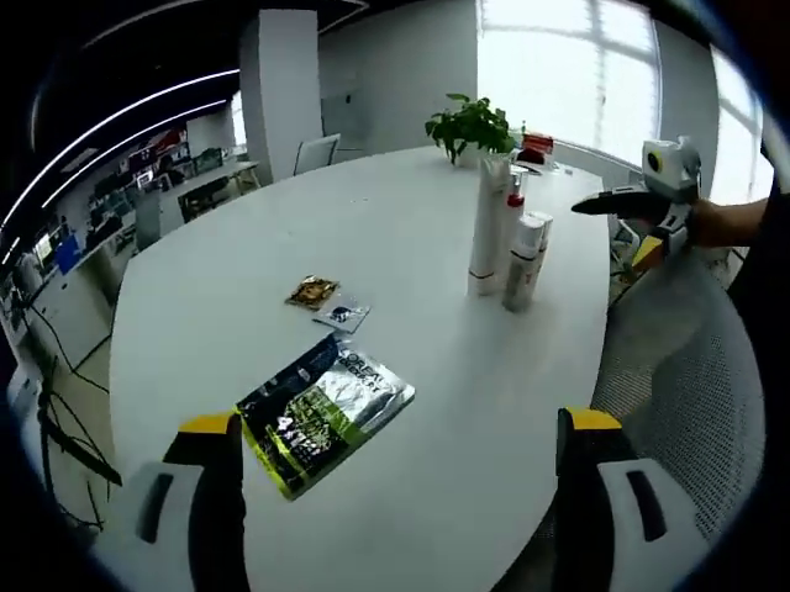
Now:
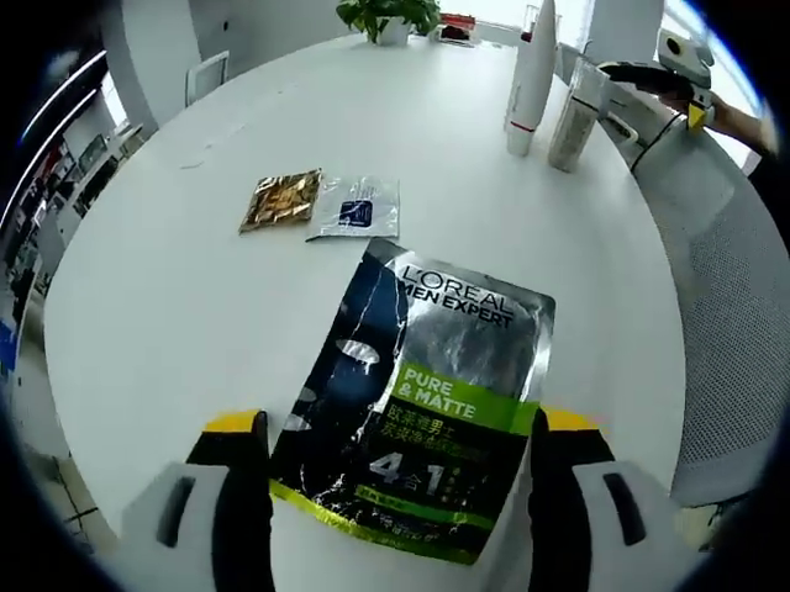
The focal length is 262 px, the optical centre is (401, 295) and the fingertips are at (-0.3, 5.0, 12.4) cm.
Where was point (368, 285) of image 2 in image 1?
[322, 349]
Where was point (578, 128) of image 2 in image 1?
[513, 277]
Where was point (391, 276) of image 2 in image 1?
[335, 350]
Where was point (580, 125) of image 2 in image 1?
[515, 274]
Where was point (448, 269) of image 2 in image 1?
[365, 356]
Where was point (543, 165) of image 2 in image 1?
[497, 305]
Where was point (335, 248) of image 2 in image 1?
[321, 328]
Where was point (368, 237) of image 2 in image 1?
[337, 328]
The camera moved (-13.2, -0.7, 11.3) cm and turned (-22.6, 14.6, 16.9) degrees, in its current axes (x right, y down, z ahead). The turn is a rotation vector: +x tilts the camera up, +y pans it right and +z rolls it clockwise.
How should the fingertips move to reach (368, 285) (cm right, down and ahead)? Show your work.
Same point in image 1: (322, 349)
Lens distortion: small
Without the rotation = (322, 349) rotated by (22.6, -14.6, -16.9) degrees = (250, 279)
Disparity in x = 250 - 368 = -118 px
Pixels from centre = 250 - 401 = -151 px
Depth = (focal length * move right - pixels from centre * move ahead) / disparity = (262 * (-13.2) - (-151) * 11.3) / (-118) = (-3458.4 - (-1706.3)) / (-118) = -1752.1 / (-118) = 14.8 cm
Right of the camera = (x - centre x) * depth / focal length = (368 - 401) * 14.8 / 262 = -1.9 cm
Down from the camera = (y - centre y) * depth / focal length = (285 - 295) * 14.8 / 262 = -0.6 cm
Offset = (right, down, depth) - fingertips = (-1.9, -0.6, 14.8) - (-0.3, 5.0, 12.4) = (-1.6, -5.6, 2.4) cm
Between the fingers? no
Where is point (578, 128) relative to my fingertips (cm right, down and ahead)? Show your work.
Same point in image 1: (513, 277)
Lens distortion: too large to triangulate
Depth ~ 16.3 cm
Right of the camera ~ 16.5 cm
Down from the camera ~ -15.5 cm
Offset = (right, down, depth) - fingertips = (16.5, -15.5, 16.3) - (-0.3, 5.0, 12.4) = (16.8, -20.5, 3.9) cm
Between the fingers? no
